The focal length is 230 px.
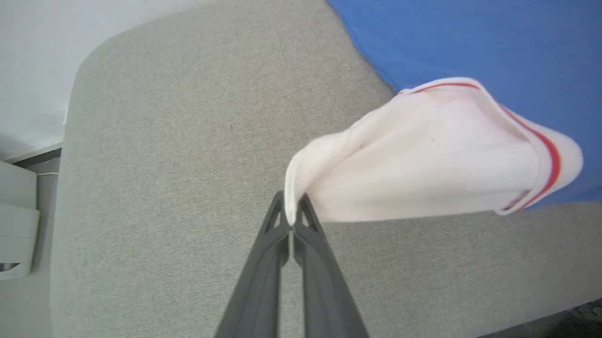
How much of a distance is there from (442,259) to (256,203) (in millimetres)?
182

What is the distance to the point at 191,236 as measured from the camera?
231 millimetres

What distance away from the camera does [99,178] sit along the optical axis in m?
0.270

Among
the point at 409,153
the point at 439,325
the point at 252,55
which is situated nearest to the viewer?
the point at 409,153

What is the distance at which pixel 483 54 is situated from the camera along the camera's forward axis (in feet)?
0.775

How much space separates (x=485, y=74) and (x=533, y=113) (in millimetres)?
59

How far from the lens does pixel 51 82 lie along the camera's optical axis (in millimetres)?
518

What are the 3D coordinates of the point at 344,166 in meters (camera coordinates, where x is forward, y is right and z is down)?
(0.111, 0.021, -0.006)

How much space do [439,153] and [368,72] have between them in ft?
0.558

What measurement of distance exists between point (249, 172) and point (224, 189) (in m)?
0.032

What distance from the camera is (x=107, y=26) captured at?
436 mm

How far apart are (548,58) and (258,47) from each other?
323mm

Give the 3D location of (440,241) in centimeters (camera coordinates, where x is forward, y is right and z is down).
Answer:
(21.0, 12.9, 5.7)

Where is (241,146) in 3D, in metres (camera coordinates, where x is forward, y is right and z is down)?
(0.246, -0.063, -0.035)

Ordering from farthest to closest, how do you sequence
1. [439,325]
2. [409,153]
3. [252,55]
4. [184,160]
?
1. [252,55]
2. [184,160]
3. [439,325]
4. [409,153]

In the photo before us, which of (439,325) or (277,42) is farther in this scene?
(277,42)

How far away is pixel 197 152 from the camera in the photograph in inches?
9.94

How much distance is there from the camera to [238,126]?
0.254m

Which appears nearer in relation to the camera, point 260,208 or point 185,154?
point 260,208

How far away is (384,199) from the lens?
0.117 m

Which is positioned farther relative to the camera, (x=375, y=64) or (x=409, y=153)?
(x=375, y=64)

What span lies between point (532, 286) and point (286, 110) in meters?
0.289

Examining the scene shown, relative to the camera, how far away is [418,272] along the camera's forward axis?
0.208 meters
